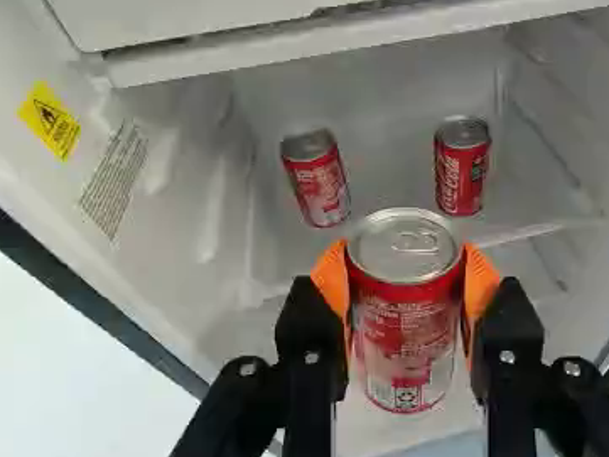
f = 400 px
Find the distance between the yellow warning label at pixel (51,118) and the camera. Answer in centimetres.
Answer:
23.3 centimetres.
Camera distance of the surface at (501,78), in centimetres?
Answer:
53.1 centimetres.
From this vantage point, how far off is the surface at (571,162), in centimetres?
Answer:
40.8 centimetres.
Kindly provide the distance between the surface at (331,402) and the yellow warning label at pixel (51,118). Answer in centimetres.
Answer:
20.2 centimetres.
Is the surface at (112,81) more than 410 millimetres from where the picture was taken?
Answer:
No.
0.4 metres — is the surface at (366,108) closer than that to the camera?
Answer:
No.
